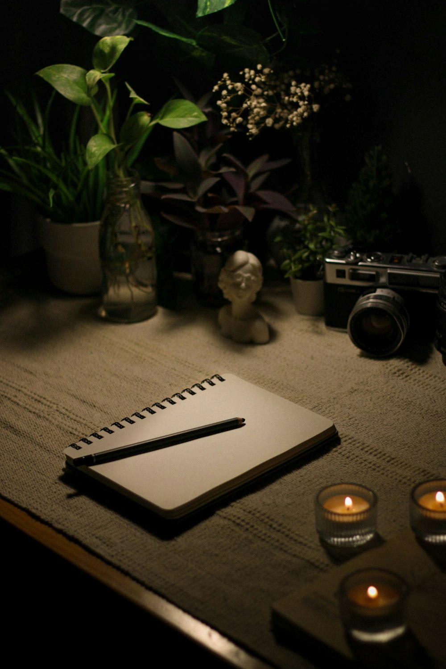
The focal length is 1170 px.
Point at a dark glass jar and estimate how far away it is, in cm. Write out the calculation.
Position in the image: (212, 261)
Edges: (201, 303), (220, 230)
Apparent span = sqrt((220 - 201)^2 + (303 - 230)^2) = 75 px
True span: about 8.2 cm
Depth = focal length * true span / apparent span = 1170 * 8.2 / 75 = 127.9 cm
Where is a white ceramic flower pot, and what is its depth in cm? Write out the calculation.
Position in the image: (72, 255)
Edges: (49, 219), (89, 294)
Apparent span = sqrt((89 - 49)^2 + (294 - 219)^2) = 85 px
True span: about 9.6 cm
Depth = focal length * true span / apparent span = 1170 * 9.6 / 85 = 132.1 cm
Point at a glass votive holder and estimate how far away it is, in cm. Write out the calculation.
Position in the image: (373, 604)
Edges: (364, 569), (382, 642)
Apparent span = sqrt((382 - 364)^2 + (642 - 569)^2) = 75 px
True span: about 5.4 cm
Depth = focal length * true span / apparent span = 1170 * 5.4 / 75 = 84.2 cm
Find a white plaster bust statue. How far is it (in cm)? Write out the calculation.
Position in the image: (241, 299)
Edges: (238, 251), (245, 343)
Apparent span = sqrt((245 - 238)^2 + (343 - 251)^2) = 92 px
True span: about 9.5 cm
Depth = focal length * true span / apparent span = 1170 * 9.5 / 92 = 120.8 cm
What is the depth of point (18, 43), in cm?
141.1
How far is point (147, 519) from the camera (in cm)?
96.4
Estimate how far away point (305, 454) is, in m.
1.027
